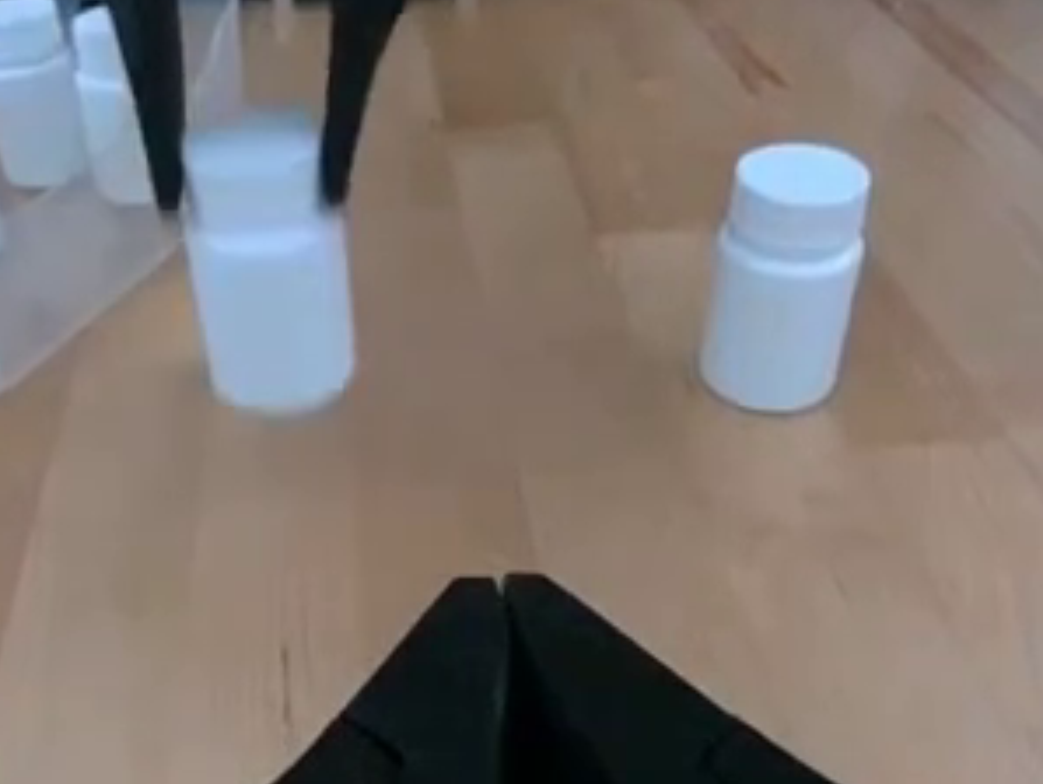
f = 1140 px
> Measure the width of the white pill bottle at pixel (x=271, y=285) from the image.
about 4.1 centimetres
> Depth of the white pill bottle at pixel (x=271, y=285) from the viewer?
about 28.5 centimetres
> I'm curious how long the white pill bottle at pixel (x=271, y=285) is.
about 7.9 centimetres
